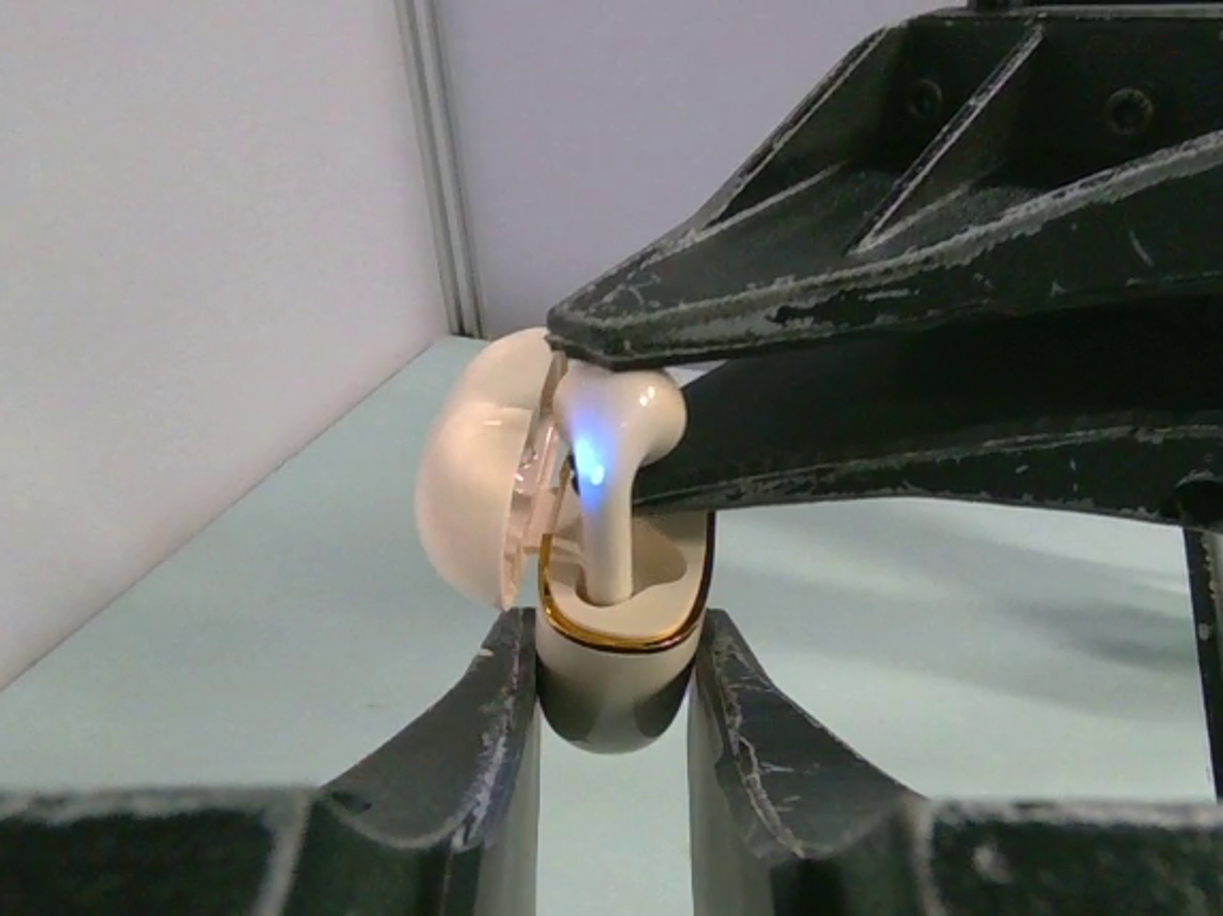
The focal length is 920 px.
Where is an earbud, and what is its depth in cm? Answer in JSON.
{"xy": [622, 411], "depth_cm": 10.8}
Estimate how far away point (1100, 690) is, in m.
0.552
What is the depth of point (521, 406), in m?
0.126
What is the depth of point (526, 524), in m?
0.121
